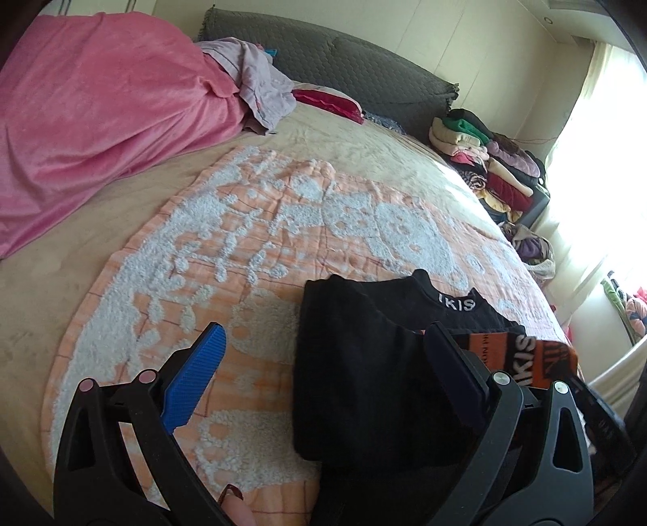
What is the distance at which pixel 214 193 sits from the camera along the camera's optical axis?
34.2 cm

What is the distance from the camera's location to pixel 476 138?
1.38 m

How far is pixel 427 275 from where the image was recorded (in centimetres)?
33.4

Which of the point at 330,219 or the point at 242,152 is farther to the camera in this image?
the point at 242,152

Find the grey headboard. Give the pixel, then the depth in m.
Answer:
(344, 61), 1.435 m

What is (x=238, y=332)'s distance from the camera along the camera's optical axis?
0.689 ft

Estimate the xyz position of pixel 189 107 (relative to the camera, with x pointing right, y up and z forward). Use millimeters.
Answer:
(-241, 271, 341)

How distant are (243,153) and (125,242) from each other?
33.9 centimetres

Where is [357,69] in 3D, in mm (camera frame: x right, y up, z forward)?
(260, 1414, 1471)

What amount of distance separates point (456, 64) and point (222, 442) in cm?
263.1

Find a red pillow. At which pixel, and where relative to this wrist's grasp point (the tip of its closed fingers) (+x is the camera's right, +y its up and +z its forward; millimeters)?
(327, 101), offset (26, 954, 1129)

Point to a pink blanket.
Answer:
(93, 121)

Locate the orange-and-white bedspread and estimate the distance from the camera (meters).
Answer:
(242,226), 0.317 meters

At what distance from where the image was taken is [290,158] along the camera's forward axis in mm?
542

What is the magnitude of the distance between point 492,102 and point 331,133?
2.08 m

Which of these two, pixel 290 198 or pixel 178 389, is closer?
pixel 178 389

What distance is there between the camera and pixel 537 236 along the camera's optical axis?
4.173ft

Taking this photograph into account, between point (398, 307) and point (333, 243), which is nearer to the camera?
point (398, 307)

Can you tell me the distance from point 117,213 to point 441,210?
772 millimetres

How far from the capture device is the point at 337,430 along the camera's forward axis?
0.463 feet

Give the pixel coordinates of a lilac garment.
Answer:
(259,81)

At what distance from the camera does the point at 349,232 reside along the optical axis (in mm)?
396
